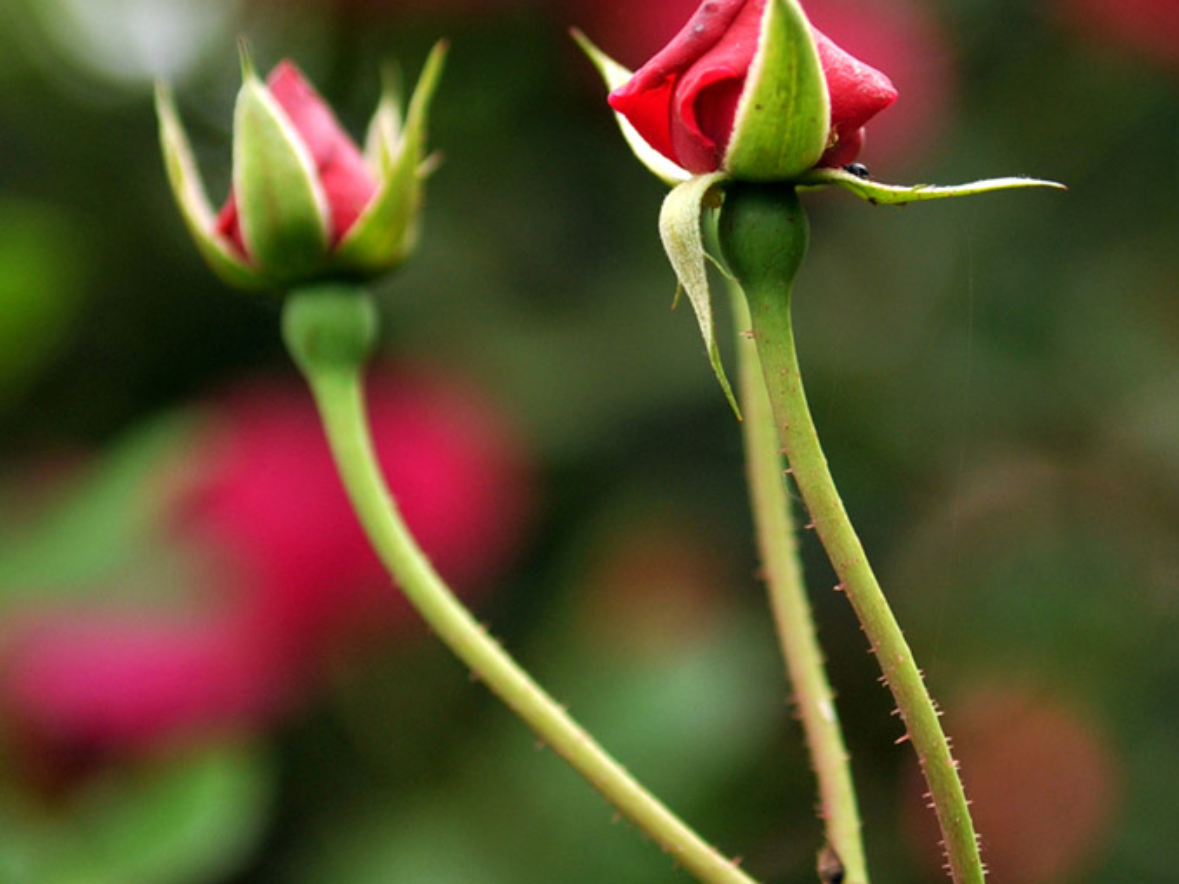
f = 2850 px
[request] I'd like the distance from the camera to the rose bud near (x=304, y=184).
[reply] The depth is 21.3 centimeters.
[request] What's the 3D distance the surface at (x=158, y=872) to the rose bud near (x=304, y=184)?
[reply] Around 13.2 centimeters, point to point.
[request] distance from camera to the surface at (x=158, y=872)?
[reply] That's 31.9 centimeters.
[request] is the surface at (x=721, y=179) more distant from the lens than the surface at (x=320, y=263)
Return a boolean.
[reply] false
